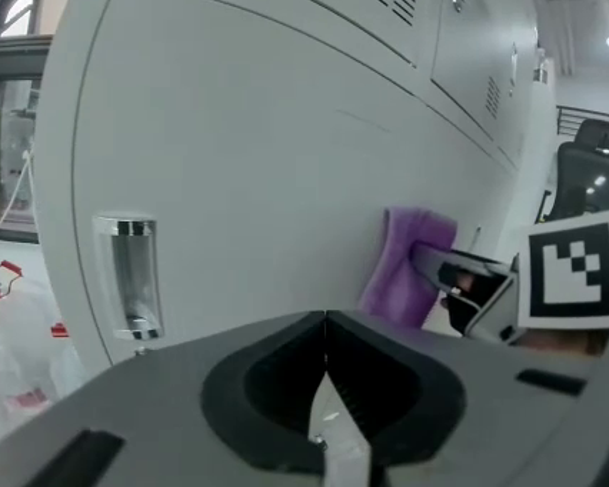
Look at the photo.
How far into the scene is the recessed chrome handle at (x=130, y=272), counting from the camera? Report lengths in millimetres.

135 mm

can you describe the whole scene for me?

a pale grey metal cabinet fills most of the view, and a gripper on the right is holding a purple cloth against it. another dark gripper is at the bottom edge, closest to the camera. there are clear plastic bags on the left and a dark chair off to the right.

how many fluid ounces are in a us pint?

there are 16 us fluid ounces in a us pint.

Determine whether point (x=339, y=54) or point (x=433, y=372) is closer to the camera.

point (x=433, y=372)

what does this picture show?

it shows a gripper holding a purple cloth up against a pale metal cabinet, seen from a camera on another gripper.

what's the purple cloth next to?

it's right up against the front of the pale cabinet, held in a gripper.

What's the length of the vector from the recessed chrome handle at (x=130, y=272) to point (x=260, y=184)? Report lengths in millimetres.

113 mm

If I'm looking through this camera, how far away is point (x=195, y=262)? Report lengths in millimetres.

154 mm

